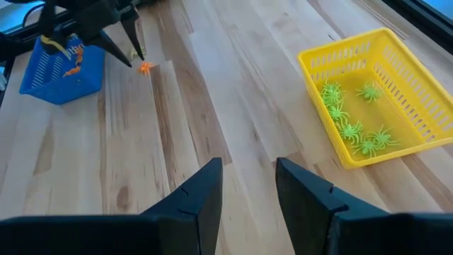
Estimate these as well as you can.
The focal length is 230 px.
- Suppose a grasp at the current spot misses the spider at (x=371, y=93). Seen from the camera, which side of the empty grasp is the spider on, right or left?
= right
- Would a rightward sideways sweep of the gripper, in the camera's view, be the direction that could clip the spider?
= yes
